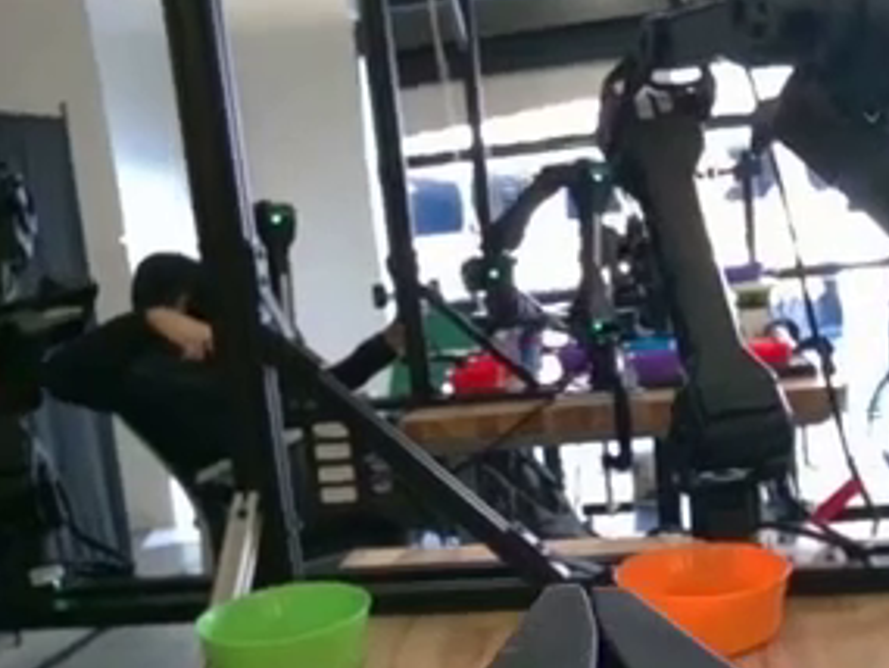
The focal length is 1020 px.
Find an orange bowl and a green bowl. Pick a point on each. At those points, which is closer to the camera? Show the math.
Orange bowl: at (737, 610), depth ≈ 64.8 cm
Green bowl: at (279, 635), depth ≈ 72.1 cm
Compare the depths: 64.8 < 72.1
Closer to the camera: orange bowl
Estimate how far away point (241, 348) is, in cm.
77.6
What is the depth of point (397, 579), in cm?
84.4
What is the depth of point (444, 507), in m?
0.783
